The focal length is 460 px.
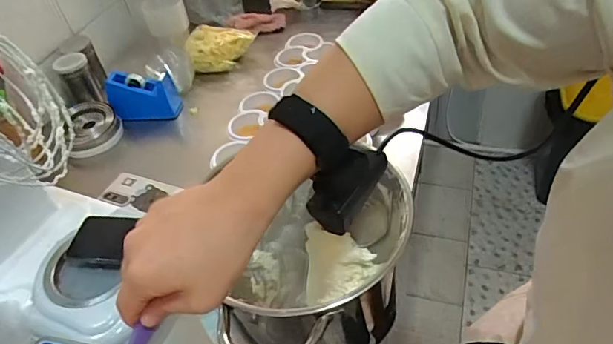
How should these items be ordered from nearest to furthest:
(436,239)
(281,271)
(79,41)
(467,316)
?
(281,271) < (79,41) < (467,316) < (436,239)

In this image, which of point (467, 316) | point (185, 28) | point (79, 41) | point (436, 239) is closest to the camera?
point (79, 41)

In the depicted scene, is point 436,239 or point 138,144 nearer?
point 138,144

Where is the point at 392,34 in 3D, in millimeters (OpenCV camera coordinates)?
(59, -95, 315)

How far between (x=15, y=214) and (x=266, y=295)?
400 mm

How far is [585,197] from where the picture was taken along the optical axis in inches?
10.43

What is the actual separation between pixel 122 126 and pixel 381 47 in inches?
29.58

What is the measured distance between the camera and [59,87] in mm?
954

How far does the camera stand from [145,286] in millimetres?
282

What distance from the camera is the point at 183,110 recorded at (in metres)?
0.985

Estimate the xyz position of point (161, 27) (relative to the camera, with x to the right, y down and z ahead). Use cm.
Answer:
(-33.4, -33.4, 105.2)

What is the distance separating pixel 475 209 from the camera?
160.0cm

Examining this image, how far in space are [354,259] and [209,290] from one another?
263 millimetres

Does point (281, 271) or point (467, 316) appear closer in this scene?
point (281, 271)

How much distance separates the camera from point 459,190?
5.392ft

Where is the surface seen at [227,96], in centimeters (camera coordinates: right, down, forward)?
(-17.0, -16.2, 98.3)

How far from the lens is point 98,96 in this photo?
99.9cm

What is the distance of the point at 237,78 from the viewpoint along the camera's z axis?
1.009 m

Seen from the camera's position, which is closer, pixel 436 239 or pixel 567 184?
pixel 567 184

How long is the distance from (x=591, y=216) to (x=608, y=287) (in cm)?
3.9

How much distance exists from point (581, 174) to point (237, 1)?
111.2 centimetres

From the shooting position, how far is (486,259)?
1.481 meters
